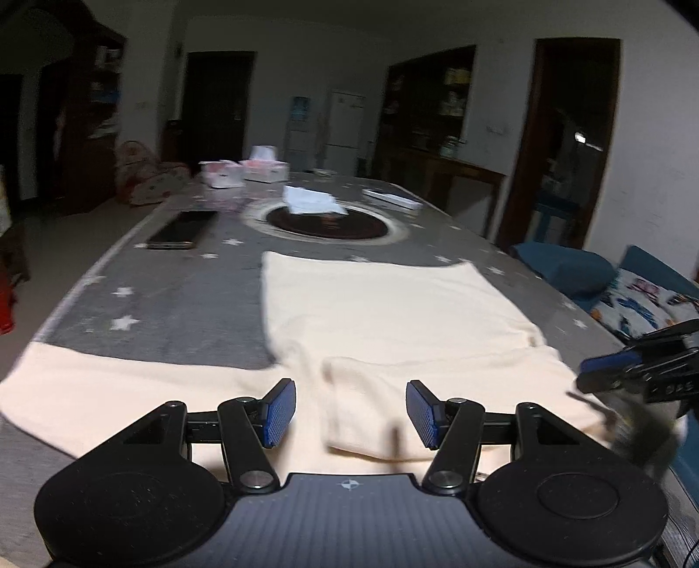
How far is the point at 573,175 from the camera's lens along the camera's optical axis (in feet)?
10.05

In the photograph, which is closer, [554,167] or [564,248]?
[564,248]

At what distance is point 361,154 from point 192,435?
16.642ft

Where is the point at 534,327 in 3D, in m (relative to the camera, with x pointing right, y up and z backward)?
(0.200, -0.023, -0.316)

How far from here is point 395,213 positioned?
0.72 metres

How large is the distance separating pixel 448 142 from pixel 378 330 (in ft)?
9.96

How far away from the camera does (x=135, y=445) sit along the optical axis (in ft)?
0.21

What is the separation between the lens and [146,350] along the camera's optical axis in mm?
221

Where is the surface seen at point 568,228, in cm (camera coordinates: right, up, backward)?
(239.6, 87.3, -293.6)

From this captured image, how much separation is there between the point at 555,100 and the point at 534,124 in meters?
0.38

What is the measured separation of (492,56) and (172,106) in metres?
4.10

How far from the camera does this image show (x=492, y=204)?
253.1cm

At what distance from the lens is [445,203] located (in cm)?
322.1

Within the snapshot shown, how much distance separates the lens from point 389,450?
0.17 m

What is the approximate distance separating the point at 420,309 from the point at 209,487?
0.968 feet

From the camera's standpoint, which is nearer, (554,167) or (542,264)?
(542,264)

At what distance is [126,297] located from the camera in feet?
0.91

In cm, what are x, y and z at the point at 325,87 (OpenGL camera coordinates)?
(-39.7, 331.8, -407.3)

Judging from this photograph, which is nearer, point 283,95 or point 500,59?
point 500,59

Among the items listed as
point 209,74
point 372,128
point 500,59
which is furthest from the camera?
point 372,128

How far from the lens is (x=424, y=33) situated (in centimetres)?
306.0

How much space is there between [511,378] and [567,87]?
3350 millimetres

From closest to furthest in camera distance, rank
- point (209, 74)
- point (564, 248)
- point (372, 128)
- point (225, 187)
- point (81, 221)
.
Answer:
point (225, 187), point (564, 248), point (81, 221), point (209, 74), point (372, 128)
